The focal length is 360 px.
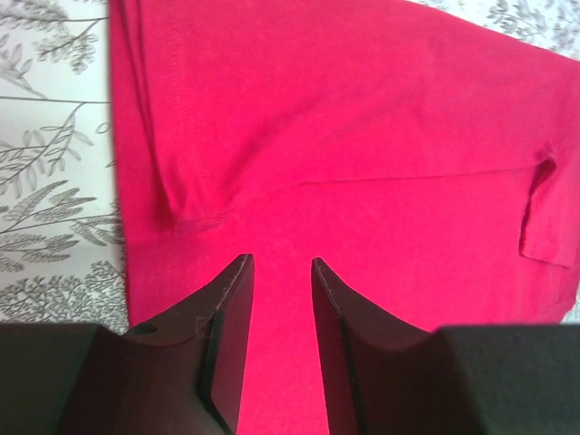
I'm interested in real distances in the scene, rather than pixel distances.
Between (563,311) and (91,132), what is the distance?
64.8cm

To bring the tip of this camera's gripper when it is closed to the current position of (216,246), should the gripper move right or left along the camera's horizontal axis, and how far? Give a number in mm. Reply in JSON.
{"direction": "left", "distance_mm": 37}

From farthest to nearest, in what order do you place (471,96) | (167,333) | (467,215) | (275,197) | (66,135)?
(467,215) → (471,96) → (275,197) → (66,135) → (167,333)

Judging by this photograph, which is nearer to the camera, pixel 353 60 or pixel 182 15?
pixel 182 15

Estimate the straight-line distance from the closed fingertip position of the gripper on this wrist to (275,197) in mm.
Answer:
74

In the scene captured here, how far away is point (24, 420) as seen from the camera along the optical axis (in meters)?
0.029

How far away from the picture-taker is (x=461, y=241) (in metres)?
0.337

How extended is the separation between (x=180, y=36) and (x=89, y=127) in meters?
0.060

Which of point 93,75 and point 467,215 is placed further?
point 467,215

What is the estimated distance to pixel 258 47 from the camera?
0.617 feet

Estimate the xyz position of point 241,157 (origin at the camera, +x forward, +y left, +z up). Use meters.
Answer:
(0.191, 0.022, 0.034)

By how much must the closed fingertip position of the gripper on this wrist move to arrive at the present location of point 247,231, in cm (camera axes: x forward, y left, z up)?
(6.2, 1.9, 1.2)

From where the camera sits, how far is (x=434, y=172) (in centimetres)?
28.8

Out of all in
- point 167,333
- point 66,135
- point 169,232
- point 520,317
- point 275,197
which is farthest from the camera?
point 520,317

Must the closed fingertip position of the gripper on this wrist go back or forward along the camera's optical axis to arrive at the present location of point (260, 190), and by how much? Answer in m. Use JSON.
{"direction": "forward", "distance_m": 0.050}

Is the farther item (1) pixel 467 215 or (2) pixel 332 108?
(1) pixel 467 215

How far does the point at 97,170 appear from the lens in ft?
0.539

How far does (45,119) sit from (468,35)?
0.297 metres

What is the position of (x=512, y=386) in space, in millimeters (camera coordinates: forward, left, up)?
(30, -20, -14)

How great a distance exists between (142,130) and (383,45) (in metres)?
0.164

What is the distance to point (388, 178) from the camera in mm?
263

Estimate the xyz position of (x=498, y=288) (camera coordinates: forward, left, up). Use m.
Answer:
(0.394, -0.242, -0.076)

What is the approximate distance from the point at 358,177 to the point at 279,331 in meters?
0.117

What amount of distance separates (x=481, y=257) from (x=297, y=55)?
28.5 centimetres

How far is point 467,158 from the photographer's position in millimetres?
307

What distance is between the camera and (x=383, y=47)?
232 mm

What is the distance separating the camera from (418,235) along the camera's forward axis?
0.985 ft
